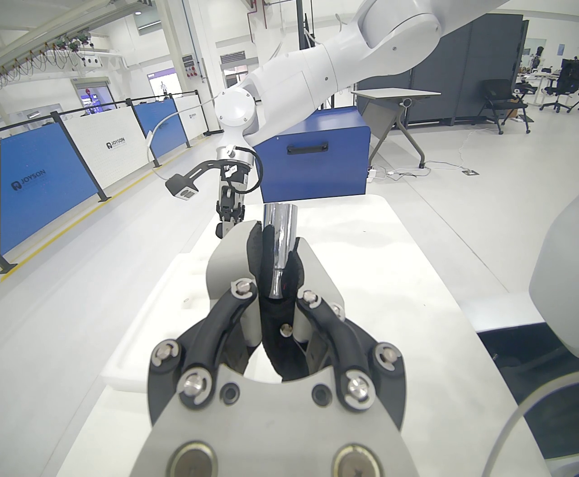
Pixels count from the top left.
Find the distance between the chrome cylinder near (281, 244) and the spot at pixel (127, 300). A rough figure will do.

approximately 1.6 metres

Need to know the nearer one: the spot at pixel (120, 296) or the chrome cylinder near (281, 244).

the chrome cylinder near (281, 244)

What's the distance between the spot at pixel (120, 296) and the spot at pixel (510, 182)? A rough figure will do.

approximately 3.4 metres

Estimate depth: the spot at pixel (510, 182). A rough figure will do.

approximately 1.9 metres

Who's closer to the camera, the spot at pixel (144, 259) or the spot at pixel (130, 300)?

the spot at pixel (130, 300)

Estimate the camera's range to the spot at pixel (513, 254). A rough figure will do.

approximately 1.2 metres

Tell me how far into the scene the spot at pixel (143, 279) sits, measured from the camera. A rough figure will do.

approximately 1.5 metres

